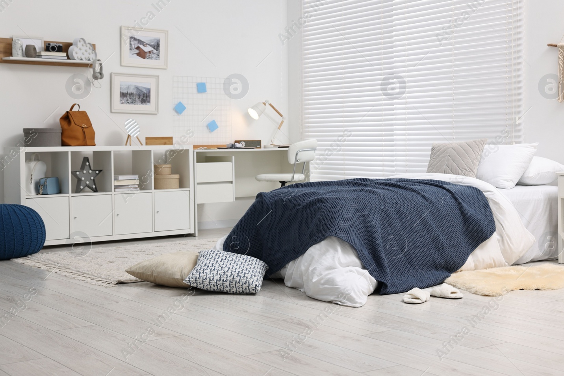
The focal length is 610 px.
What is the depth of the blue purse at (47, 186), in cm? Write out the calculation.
Edge pixels: (37, 185), (59, 185)
Actual size across the view ≈ 17.2 cm
Size in the image = 59 − 37 = 22 px
Depth = focal length × actual size / size in the image = 610 × 17.2 / 22 = 476.9 cm
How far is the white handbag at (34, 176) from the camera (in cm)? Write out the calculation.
Edge pixels: (35, 153), (35, 195)
Actual size across the view ≈ 32.8 cm
Size in the image = 195 − 153 = 42 px
Depth = focal length × actual size / size in the image = 610 × 32.8 / 42 = 476.4 cm
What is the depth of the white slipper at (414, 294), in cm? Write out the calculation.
Edge pixels: (403, 295), (430, 295)
Actual size across the view ≈ 13.2 cm
Size in the image = 430 − 403 = 27 px
Depth = focal length × actual size / size in the image = 610 × 13.2 / 27 = 298.2 cm
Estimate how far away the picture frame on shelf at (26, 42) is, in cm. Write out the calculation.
Edge pixels: (12, 38), (43, 40)
Actual size across the view ≈ 26.1 cm
Size in the image = √((43 − 12)² + (40 − 38)²) = 31 px
Depth = focal length × actual size / size in the image = 610 × 26.1 / 31 = 513.6 cm
